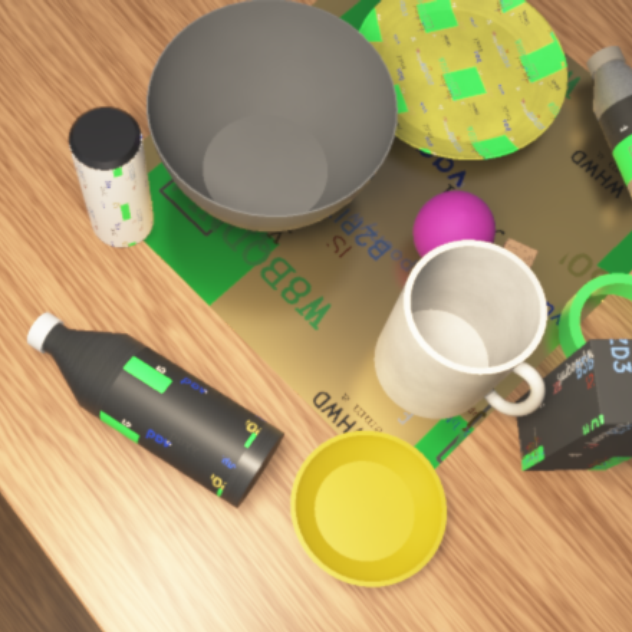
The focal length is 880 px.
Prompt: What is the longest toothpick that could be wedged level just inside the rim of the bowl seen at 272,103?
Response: 0.19 m.

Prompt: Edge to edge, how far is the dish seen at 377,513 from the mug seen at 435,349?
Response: 0.03 m.

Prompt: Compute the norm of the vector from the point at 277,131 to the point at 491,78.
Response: 0.21 m.

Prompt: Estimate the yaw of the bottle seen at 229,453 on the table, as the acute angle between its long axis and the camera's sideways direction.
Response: 31 deg.

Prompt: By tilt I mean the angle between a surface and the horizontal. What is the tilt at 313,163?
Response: 0 deg.

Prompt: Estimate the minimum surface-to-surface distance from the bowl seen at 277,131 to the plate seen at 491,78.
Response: 0.04 m.

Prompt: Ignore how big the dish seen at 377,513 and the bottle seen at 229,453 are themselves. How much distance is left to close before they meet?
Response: 0.02 m.

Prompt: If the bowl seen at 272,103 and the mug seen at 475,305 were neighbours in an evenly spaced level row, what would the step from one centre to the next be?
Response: 0.22 m.

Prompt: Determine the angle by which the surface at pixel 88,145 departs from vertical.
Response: 90 deg.

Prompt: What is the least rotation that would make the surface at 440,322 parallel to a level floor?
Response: 0 deg.

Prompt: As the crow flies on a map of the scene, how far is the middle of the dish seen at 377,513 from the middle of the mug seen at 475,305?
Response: 0.14 m.

